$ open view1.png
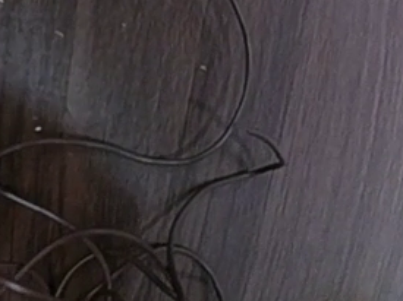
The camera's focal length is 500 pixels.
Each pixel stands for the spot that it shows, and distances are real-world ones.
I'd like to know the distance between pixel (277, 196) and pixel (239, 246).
~0.021 m
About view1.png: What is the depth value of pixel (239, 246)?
Approximately 0.167 m.
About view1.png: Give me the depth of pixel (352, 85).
I'd say 0.181 m.
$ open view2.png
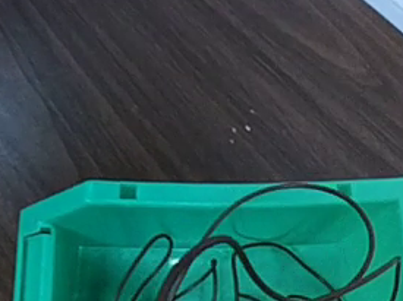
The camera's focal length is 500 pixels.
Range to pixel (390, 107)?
Approximately 0.312 m.
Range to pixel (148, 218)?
Close to 0.211 m.
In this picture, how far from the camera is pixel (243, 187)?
Close to 0.200 m.
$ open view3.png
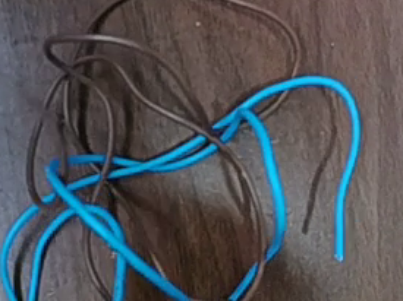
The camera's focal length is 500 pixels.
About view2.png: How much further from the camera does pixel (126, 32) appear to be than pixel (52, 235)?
Pixel (126, 32) is farther by 0.098 m.
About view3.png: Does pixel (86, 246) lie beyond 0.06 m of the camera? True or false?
true
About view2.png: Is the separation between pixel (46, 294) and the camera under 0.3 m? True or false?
true
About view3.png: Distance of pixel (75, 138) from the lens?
I'd say 0.130 m.
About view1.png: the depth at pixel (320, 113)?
The camera is 0.174 m from pixel (320, 113).
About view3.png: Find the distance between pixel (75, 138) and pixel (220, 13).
Close to 0.053 m.
